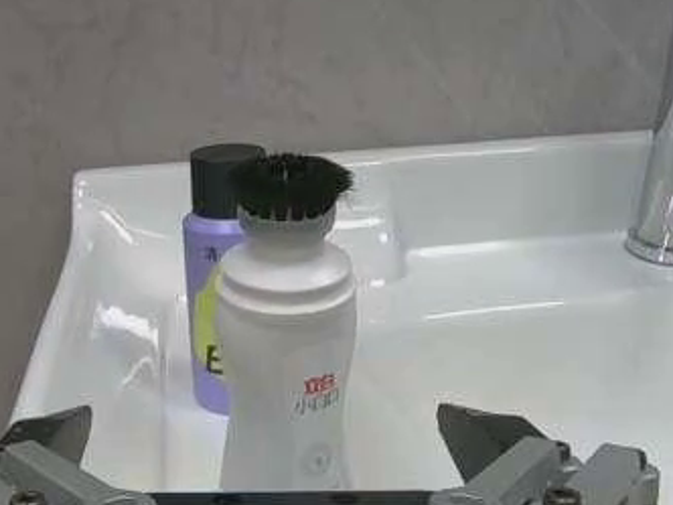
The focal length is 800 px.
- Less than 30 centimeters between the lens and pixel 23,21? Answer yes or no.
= no
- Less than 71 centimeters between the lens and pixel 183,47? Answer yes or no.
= yes
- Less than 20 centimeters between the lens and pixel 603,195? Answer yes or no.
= no
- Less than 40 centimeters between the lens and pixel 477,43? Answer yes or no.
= no
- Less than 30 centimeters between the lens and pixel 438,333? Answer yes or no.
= no
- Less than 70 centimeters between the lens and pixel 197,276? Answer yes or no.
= yes
